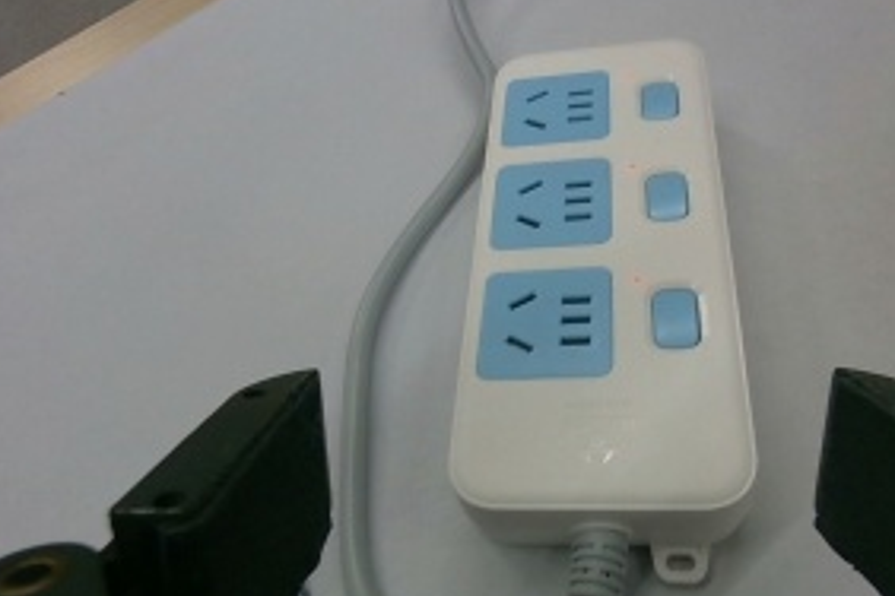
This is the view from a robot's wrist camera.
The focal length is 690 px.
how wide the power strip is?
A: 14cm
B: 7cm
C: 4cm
B
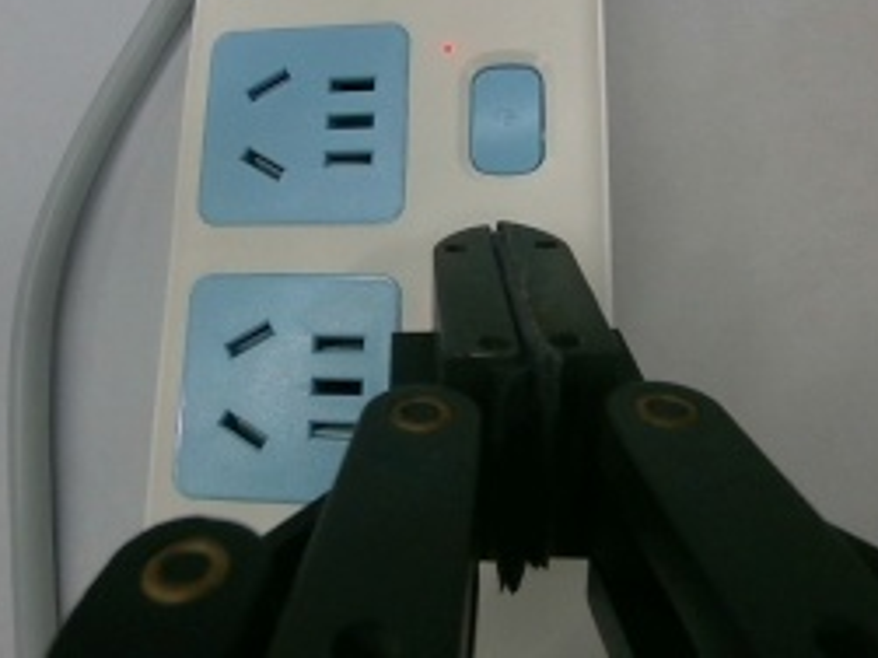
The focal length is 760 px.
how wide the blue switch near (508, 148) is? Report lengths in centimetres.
1cm.
